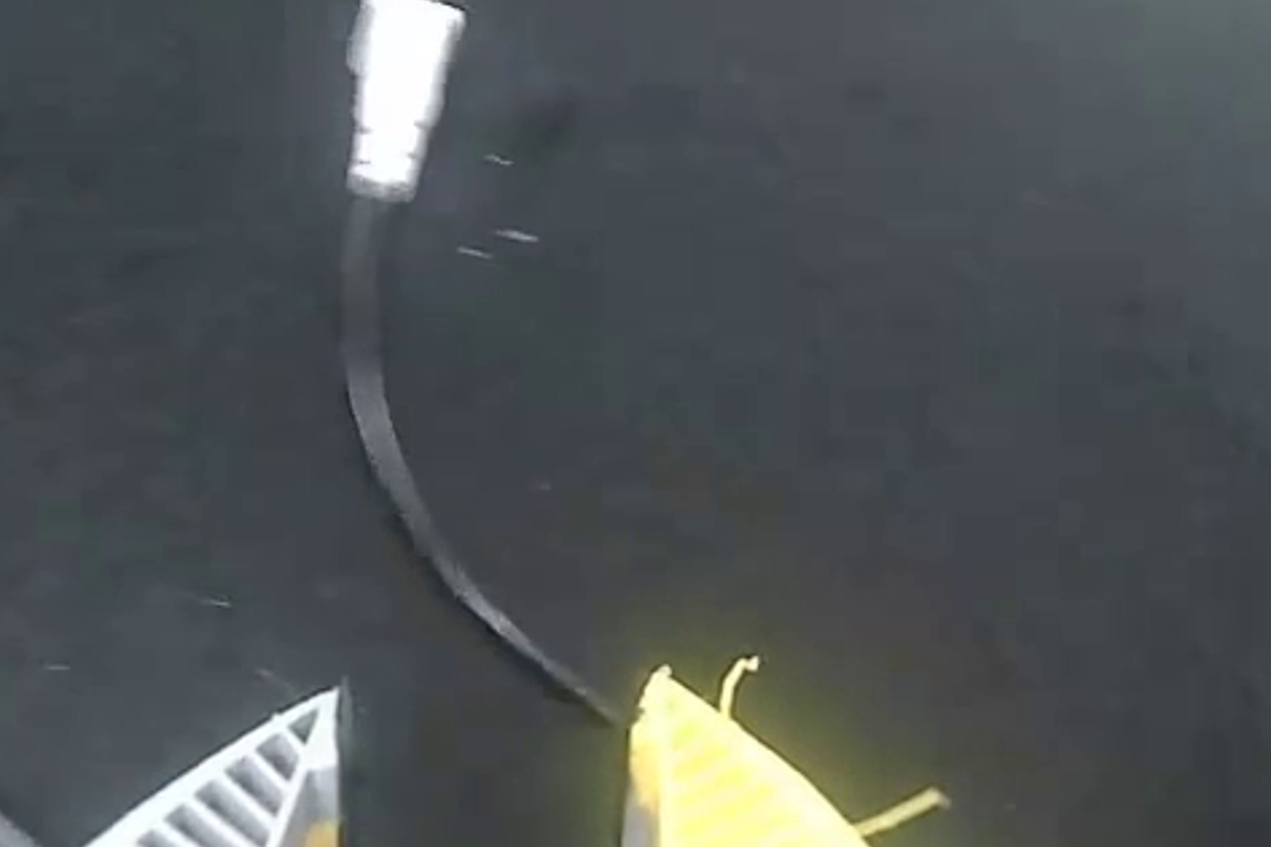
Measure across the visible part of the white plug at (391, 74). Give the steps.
Actual size ≈ 2.0 cm
Edge pixels: (350, 64), (441, 88)
Size in the image = √((441 − 350)² + (88 − 64)²) = 94 px
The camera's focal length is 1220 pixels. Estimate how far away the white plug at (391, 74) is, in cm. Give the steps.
Depth = focal length × actual size / size in the image = 1220 × 2.0 / 94 = 26.0 cm
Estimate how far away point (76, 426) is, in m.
0.210
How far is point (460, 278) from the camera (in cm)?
24.6
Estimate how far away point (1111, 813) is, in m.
0.226
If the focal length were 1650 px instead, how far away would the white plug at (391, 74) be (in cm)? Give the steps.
Depth = focal length × actual size / size in the image = 1650 × 2.0 / 94 = 35.1 cm
